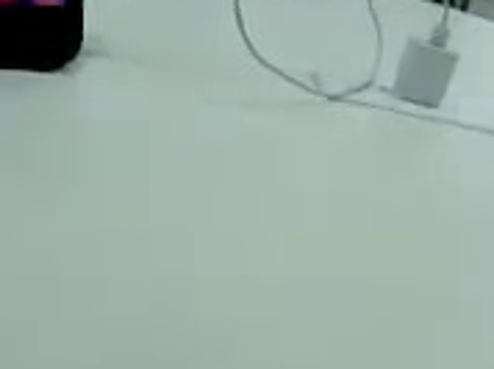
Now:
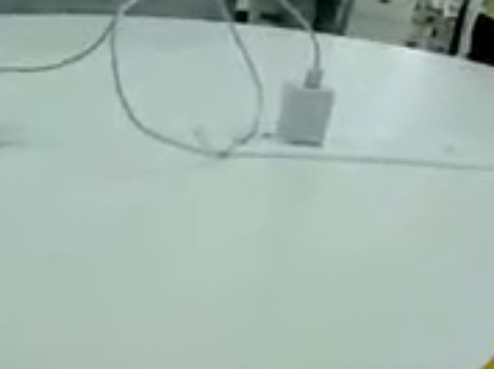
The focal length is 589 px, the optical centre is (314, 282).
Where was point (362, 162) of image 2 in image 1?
[476, 130]
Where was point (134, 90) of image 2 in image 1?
[252, 19]
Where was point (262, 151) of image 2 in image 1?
[375, 102]
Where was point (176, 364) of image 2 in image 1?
[257, 297]
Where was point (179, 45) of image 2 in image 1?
out of view
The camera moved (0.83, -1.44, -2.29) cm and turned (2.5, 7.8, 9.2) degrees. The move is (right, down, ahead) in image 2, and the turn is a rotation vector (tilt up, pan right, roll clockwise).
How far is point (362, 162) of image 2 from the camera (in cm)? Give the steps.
Match in image 1: (476, 130)
Lens distortion: too large to triangulate
Depth ≈ 53.7 cm
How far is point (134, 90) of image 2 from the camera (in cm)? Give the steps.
Match in image 1: (252, 19)
Lens distortion: too large to triangulate
Depth ≈ 58.8 cm
